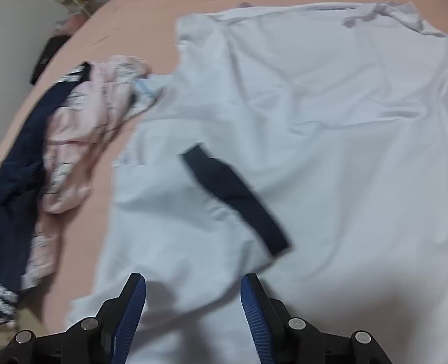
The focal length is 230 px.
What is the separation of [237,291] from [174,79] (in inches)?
8.80

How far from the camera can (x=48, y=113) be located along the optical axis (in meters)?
0.218

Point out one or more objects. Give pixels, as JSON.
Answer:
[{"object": "navy sleeve band", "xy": [233, 197]}]

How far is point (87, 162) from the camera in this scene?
237 mm

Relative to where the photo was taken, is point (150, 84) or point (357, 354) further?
point (150, 84)

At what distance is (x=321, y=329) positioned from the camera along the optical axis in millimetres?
97

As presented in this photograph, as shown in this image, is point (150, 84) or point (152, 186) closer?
point (152, 186)

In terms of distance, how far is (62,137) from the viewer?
0.217 m

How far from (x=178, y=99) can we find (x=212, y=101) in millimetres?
39

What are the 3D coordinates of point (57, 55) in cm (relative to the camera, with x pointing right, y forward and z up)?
(-68.7, 71.6, 60.2)

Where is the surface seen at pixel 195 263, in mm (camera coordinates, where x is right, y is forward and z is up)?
(-16, 128, -47)

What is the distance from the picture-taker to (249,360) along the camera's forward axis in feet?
0.332

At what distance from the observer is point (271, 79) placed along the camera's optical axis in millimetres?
192

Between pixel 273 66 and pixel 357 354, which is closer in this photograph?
pixel 357 354

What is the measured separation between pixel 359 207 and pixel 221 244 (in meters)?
0.085

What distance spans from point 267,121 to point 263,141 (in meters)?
0.020

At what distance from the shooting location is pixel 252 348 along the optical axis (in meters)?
0.105

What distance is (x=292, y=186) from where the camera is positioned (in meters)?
0.135
